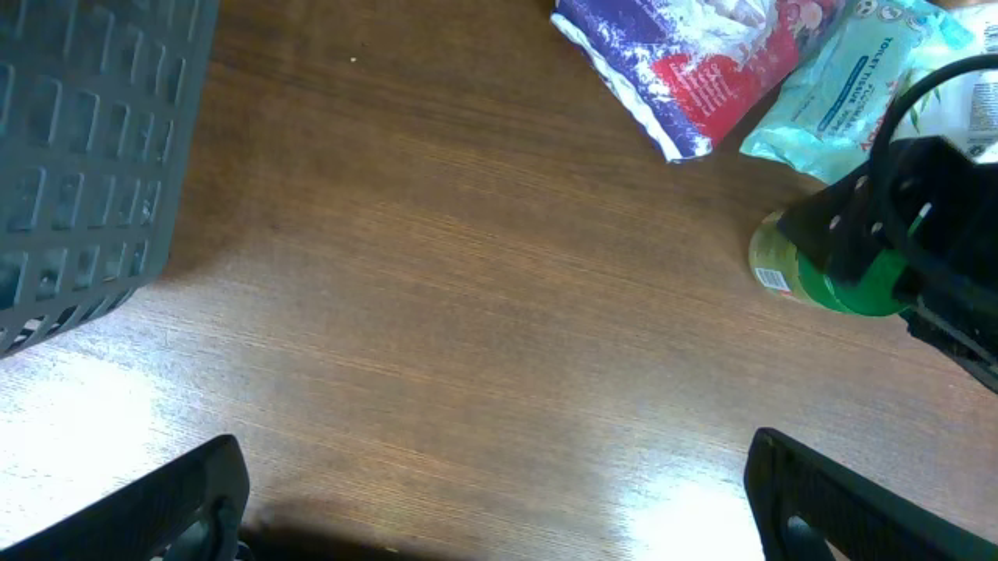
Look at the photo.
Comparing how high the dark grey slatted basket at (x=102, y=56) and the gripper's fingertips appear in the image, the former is higher.
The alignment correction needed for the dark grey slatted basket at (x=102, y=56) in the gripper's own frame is 18.2 cm to the left and 6.4 cm up.
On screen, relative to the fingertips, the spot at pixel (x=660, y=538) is lower.
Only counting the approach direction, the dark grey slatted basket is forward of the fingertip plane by 18.0 cm.
